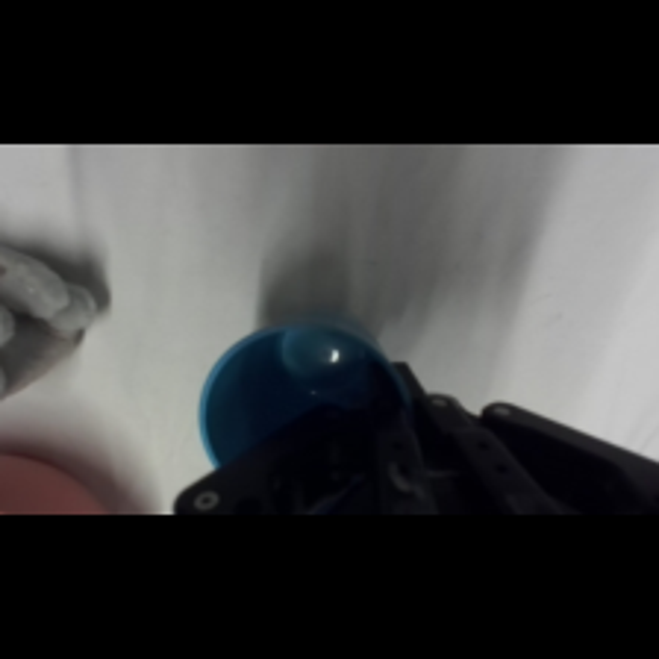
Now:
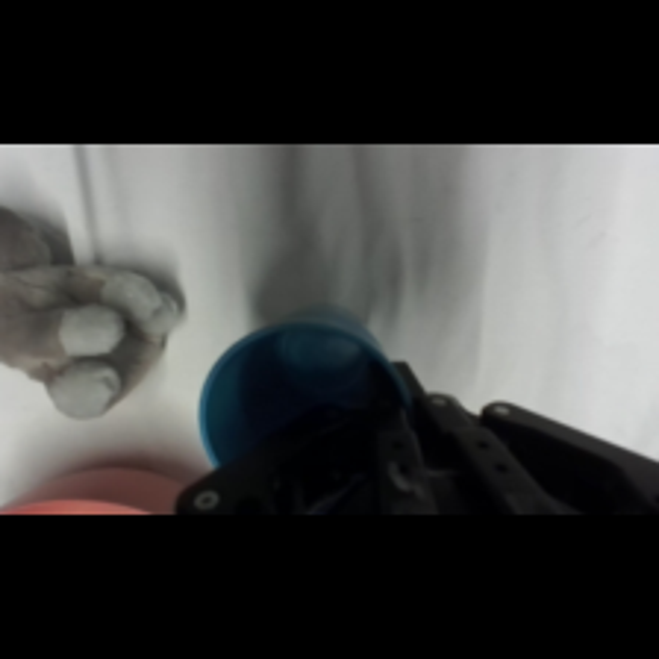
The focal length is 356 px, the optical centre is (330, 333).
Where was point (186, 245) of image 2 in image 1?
[119, 240]
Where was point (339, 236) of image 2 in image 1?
[286, 262]
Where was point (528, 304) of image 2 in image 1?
[470, 366]
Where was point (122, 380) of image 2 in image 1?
[8, 377]
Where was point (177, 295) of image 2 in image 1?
[101, 291]
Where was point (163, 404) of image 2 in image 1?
[73, 398]
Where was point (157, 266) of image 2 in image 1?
[83, 255]
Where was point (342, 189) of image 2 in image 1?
[296, 214]
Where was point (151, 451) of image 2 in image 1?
[54, 443]
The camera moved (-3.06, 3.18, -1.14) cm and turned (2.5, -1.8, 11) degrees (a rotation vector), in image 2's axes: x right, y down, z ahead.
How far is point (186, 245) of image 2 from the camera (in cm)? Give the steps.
Match in image 1: (119, 240)
Lens distortion: small
Corrected for the turn = (119, 240) rotated by (-2.5, 1.8, -11) degrees = (123, 297)
Disparity in x = 123 − 186 = -63 px
Pixels from centre = 123 − 330 = -207 px
Depth = (focal length × move right − pixels from centre × move ahead) ÷ disparity = (356 × (-3.06) − (-207) × (-1.14)) ÷ (-63) = (-1089.36 − 235.98) ÷ (-63) = -1325.34 ÷ (-63) = 21.0 cm
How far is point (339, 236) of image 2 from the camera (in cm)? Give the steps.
Match in image 1: (286, 262)
Lens distortion: small
Corrected for the turn = (286, 262) rotated by (-2.5, 1.8, -11) degrees = (286, 287)
Disparity in x = 286 − 339 = -53 px
Pixels from centre = 286 − 330 = -44 px
Depth = (focal length × move right − pixels from centre × move ahead) ÷ disparity = (356 × (-3.06) − (-44) × (-1.14)) ÷ (-53) = (-1089.36 − 50.16) ÷ (-53) = -1139.52 ÷ (-53) = 21.5 cm
